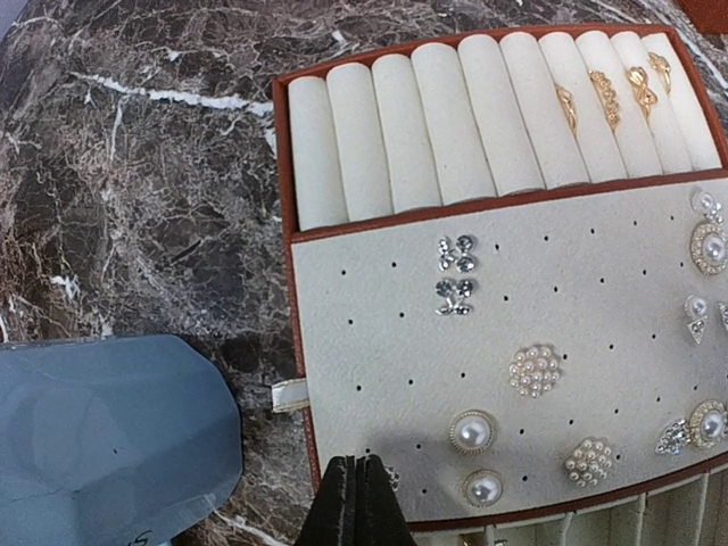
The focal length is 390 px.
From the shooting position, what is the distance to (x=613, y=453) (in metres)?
0.086

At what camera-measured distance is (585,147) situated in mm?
100

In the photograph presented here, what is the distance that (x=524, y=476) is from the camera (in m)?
0.092

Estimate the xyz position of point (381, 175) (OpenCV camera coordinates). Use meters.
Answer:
(0.008, -0.029, 0.113)

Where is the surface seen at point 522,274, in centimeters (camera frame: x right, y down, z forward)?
(4.6, 0.0, 9.9)

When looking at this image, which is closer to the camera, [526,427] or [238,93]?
[526,427]

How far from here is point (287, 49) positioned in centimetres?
15.3

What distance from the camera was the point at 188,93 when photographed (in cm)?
16.4

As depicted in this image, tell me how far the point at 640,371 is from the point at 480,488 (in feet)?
0.184

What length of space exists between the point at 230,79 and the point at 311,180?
8.5 cm

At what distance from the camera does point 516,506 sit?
0.296 ft

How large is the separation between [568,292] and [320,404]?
7.6 cm

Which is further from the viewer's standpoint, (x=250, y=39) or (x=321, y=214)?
(x=250, y=39)

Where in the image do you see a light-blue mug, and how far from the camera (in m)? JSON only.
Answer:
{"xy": [102, 432], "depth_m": 0.081}

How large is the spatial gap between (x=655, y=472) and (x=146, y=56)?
0.293 meters

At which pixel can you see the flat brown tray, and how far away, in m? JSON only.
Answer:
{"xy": [288, 215], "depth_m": 0.118}

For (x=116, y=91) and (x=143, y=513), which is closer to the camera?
(x=143, y=513)

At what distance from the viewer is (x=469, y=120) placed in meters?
0.108

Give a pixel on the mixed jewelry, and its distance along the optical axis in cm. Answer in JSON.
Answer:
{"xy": [535, 370], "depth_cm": 9.3}

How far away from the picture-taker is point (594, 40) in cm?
10.0
